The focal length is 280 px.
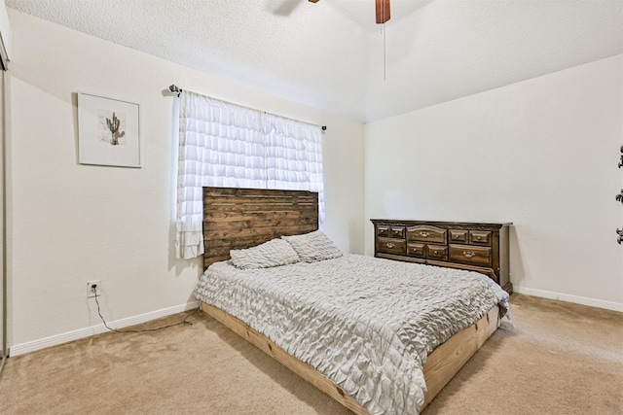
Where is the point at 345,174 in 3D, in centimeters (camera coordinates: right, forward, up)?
(51, 431, 50)

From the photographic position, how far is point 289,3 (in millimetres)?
2281

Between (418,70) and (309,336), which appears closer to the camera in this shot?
(309,336)

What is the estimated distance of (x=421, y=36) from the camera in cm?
280

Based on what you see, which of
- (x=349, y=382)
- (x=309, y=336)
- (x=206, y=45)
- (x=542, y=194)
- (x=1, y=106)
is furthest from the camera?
(x=542, y=194)

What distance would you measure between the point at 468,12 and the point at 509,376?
2.81m

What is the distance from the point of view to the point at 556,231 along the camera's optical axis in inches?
115

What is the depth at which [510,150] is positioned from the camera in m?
3.21

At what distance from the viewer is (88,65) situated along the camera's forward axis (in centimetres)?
223

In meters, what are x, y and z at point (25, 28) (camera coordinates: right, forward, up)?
(-2.00, 1.99, 1.26)

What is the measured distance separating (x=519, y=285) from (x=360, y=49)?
3.13 meters

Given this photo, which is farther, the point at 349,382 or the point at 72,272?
the point at 72,272

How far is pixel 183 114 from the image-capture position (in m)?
2.65

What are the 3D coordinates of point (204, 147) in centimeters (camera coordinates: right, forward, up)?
(-105, 281, 60)

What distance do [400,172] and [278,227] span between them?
6.66ft

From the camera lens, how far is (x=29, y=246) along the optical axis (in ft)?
6.50

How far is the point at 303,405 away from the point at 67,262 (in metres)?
2.00

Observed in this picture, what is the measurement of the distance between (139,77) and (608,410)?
3.76m

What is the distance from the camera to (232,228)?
116 inches

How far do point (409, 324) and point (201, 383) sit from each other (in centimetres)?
120

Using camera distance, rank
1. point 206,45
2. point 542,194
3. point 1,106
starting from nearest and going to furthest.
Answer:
point 1,106, point 206,45, point 542,194

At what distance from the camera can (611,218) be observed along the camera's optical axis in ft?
8.63

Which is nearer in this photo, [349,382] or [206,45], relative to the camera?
[349,382]
